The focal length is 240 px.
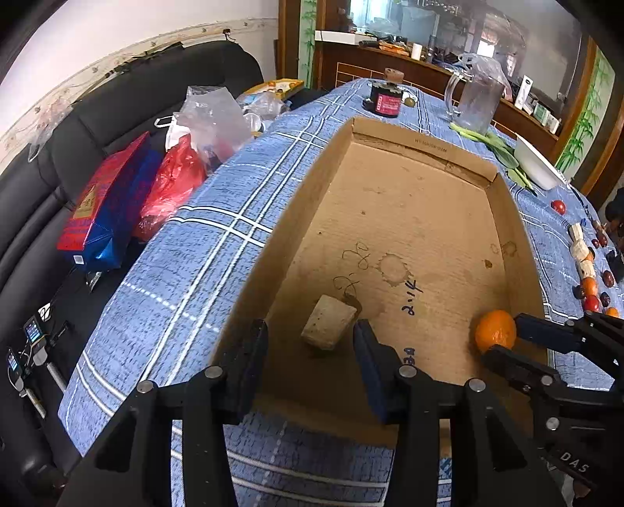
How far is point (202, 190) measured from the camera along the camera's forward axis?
0.204 meters

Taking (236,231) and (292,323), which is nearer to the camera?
(292,323)

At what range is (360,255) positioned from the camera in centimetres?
17.6

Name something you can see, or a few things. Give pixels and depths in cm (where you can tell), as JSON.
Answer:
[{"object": "shallow cardboard box", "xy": [421, 144], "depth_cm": 24.6}, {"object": "black sofa", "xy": [117, 108]}, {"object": "orange mandarin", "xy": [495, 330], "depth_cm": 12.1}, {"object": "beige block", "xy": [330, 328], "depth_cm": 12.1}]

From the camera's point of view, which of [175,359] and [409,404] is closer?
[409,404]

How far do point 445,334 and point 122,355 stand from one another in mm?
215

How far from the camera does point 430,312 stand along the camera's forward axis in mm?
151

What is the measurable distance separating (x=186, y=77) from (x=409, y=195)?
1034mm

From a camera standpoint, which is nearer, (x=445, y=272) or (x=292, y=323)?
(x=292, y=323)

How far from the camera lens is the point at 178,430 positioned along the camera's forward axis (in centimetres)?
9.5

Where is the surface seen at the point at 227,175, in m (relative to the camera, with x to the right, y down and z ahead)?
(-0.081, -0.085, 0.214)

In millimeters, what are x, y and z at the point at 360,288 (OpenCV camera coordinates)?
(34, 17, 161)

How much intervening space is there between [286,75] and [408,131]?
1317 mm

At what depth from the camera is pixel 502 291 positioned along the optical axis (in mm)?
163

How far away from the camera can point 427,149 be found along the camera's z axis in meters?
0.247

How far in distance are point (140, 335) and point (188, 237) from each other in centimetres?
8.2

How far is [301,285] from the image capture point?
0.529ft

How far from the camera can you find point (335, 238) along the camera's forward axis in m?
0.185
